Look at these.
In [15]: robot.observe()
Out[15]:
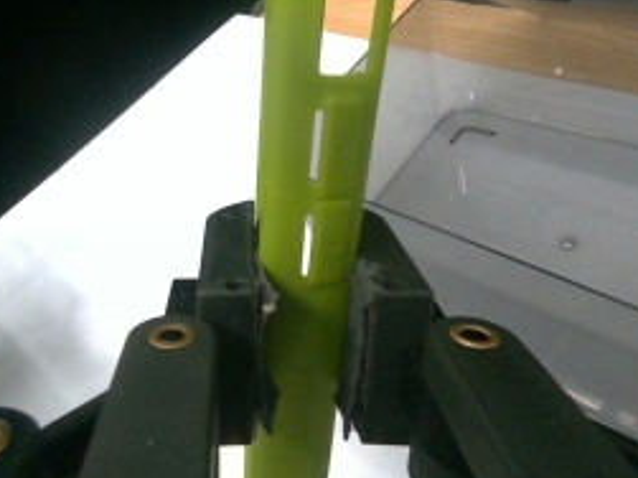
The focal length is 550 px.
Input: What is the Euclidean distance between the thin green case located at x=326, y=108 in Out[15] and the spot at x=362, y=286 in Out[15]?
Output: Roughly 2.6 cm.
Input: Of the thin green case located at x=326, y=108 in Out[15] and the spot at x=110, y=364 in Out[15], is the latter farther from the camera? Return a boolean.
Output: true
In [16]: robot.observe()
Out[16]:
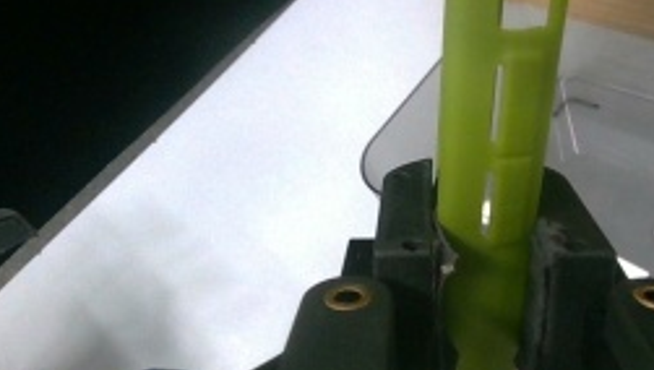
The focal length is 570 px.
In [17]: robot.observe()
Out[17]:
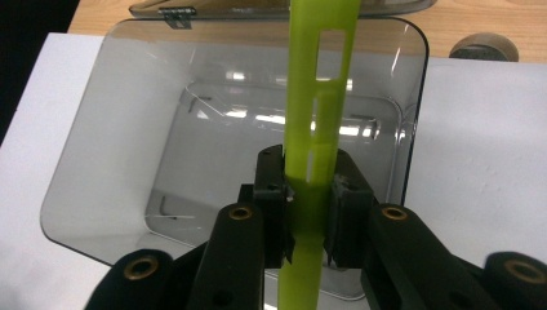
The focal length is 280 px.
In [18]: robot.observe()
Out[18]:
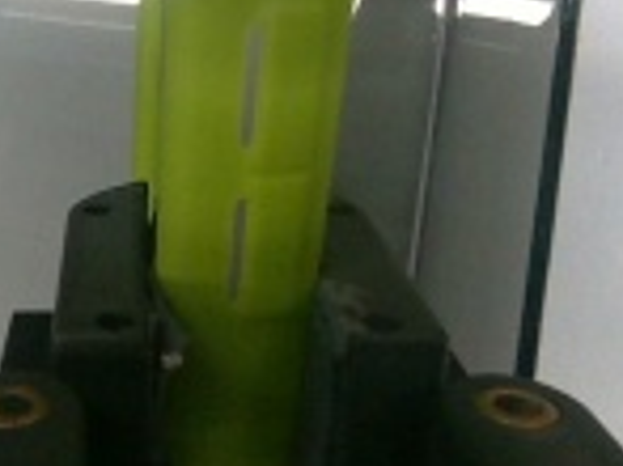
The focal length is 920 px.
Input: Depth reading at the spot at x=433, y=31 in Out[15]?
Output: 34.4 cm from the camera.
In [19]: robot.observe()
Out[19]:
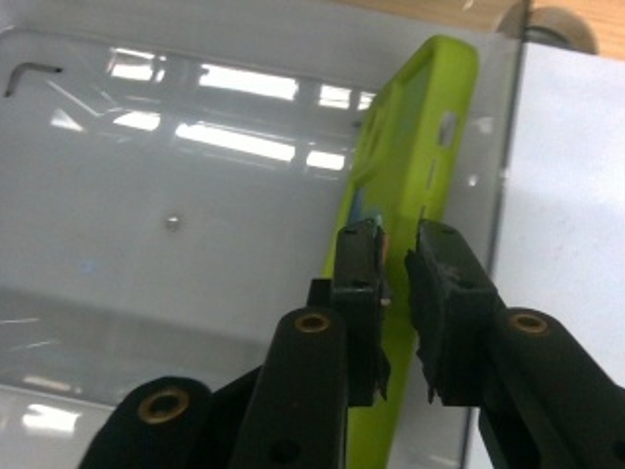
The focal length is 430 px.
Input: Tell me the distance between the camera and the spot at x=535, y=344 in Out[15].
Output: Around 29.2 cm.
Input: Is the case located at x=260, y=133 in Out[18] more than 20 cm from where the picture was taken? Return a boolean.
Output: false
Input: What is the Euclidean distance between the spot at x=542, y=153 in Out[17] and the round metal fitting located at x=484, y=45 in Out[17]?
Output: Estimated: 10.2 cm.
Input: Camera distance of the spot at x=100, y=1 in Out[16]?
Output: It's roughly 74.0 cm from the lens.
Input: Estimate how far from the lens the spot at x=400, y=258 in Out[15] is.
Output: That's 9.0 cm.
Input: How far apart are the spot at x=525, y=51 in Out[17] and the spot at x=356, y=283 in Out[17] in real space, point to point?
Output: Around 23.0 cm, point to point.
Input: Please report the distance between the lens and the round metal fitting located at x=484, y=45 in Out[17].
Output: It's about 23.8 cm away.
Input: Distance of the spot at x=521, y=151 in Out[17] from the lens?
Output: That's 19.9 cm.
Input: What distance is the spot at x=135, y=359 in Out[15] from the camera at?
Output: It's 6.6 cm away.
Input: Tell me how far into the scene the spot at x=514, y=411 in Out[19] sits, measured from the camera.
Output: Roughly 6.7 cm from the viewpoint.
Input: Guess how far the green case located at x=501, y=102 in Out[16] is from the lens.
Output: The green case located at x=501, y=102 in Out[16] sits about 7.6 cm away.
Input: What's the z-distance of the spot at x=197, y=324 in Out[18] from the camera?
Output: It's 8.9 cm away.
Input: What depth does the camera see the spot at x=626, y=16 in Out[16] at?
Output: I'd say 36.7 cm.
